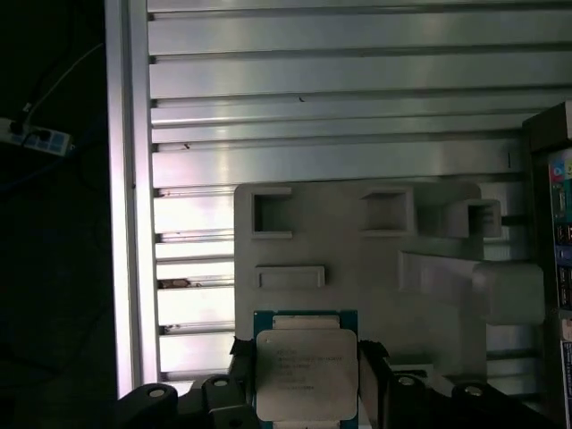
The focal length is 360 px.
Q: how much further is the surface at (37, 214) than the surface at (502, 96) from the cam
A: Around 77.9 cm
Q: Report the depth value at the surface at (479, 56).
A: Around 32.1 cm
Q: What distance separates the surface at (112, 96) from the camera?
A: Around 31.0 cm
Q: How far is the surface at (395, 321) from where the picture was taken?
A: Around 30.5 cm
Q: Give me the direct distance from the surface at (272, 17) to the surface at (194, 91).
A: Around 9.8 cm
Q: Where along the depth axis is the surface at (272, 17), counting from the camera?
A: Around 31.8 cm
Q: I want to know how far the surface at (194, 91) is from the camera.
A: Around 31.3 cm
